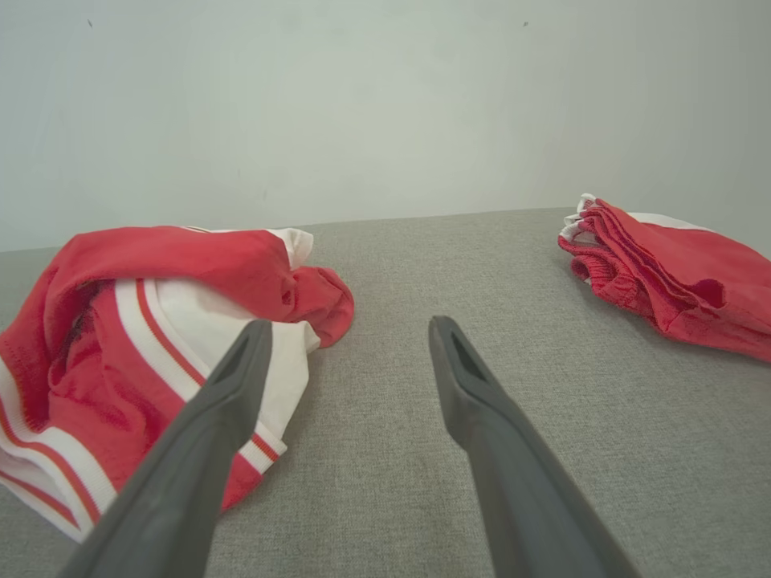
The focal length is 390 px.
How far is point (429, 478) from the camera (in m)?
0.187
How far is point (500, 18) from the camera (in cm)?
50.8
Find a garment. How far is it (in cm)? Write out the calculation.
Pixel: (148, 295)
Edges: (45, 517), (263, 230)
Span in the image = √((263 - 45)² + (517 - 230)²) = 360 px
Real span ≈ 16.1 cm
Distance = focal length × real span / span in the image = 390 × 16.1 / 360 = 17.4 cm
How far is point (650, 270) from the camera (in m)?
0.255
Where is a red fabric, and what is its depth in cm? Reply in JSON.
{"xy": [94, 392], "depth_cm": 18.4}
